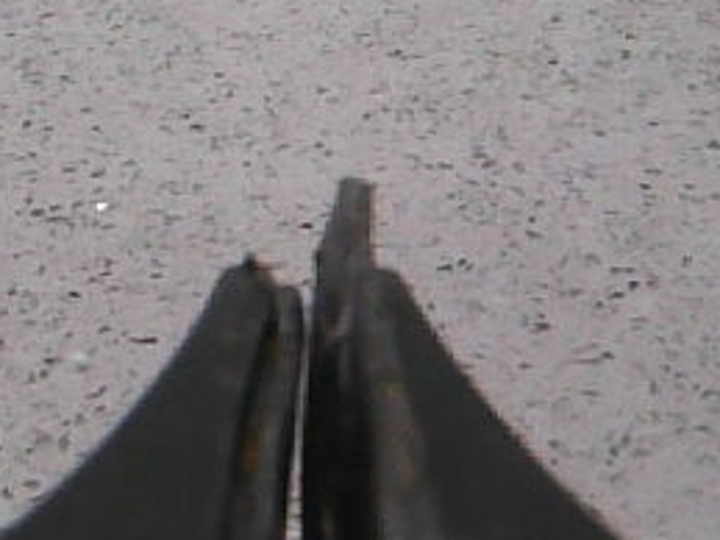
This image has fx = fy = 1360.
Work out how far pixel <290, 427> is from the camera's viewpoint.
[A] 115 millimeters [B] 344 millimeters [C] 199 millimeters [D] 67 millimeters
A
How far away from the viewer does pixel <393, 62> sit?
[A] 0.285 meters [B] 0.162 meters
A
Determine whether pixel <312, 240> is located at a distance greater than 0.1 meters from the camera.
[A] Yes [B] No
A
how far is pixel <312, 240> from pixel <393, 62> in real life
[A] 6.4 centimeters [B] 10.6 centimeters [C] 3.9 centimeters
A
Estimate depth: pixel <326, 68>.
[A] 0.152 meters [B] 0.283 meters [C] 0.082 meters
B
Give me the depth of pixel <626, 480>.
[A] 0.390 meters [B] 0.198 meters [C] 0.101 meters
B
